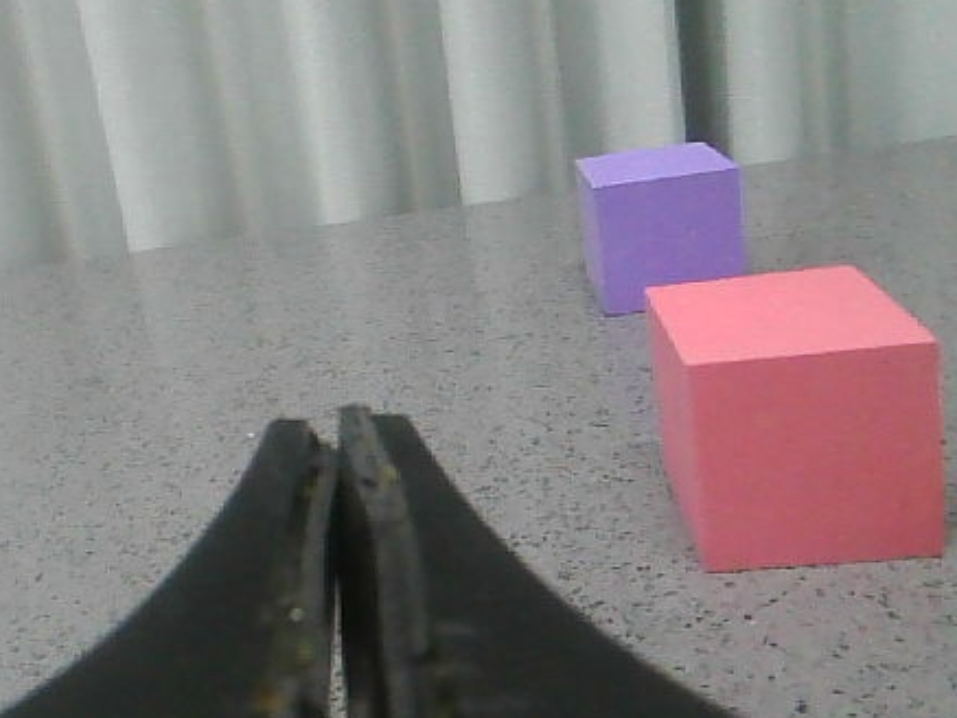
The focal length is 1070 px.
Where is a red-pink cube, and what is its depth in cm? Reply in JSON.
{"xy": [796, 379], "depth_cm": 27.1}
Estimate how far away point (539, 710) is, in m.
0.065
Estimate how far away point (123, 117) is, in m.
0.706
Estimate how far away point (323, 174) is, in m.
0.715
